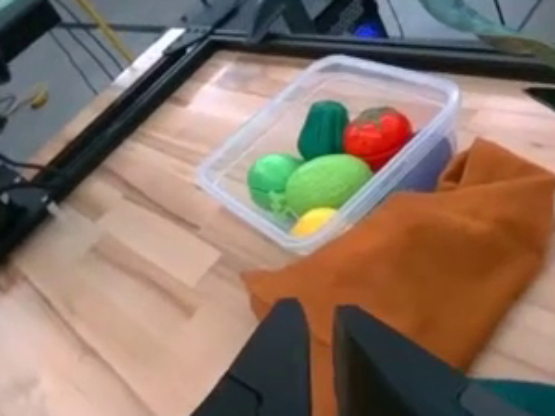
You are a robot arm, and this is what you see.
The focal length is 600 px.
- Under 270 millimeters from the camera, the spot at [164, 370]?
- No.
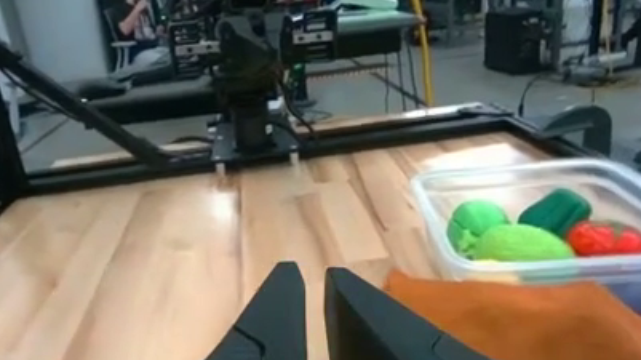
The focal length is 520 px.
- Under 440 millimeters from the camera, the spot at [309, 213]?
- No.
